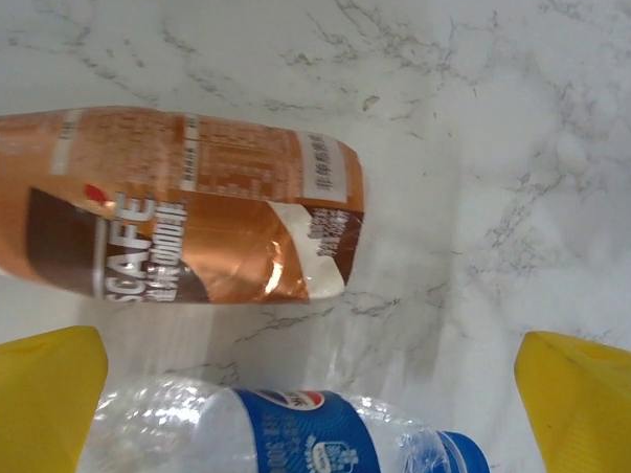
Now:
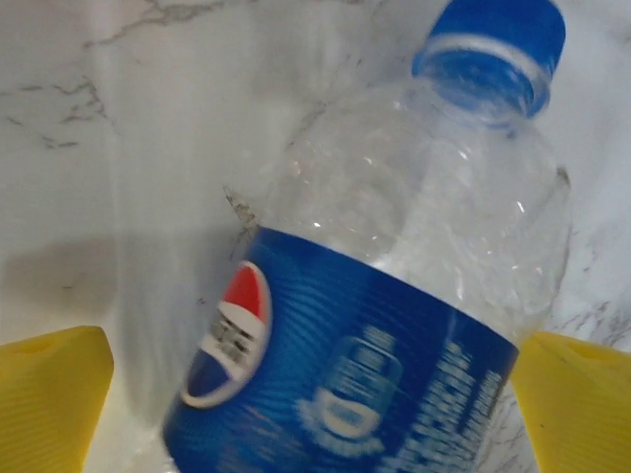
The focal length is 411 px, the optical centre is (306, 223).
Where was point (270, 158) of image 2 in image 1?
hidden
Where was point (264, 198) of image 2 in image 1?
hidden
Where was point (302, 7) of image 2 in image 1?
[348, 319]
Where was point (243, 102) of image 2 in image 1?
[311, 375]
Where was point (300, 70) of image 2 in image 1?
[343, 356]
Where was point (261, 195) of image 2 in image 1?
hidden
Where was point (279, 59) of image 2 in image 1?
[333, 349]
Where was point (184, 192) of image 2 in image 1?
hidden
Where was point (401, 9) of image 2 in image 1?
[398, 320]
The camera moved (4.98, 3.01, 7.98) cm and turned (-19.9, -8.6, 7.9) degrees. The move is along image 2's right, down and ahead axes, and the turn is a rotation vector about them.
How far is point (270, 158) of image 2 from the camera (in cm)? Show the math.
In image 1: hidden, so can't triangulate
Estimated depth ≈ 10.6 cm
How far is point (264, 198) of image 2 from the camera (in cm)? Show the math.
In image 1: hidden, so can't triangulate
Estimated depth ≈ 10.6 cm
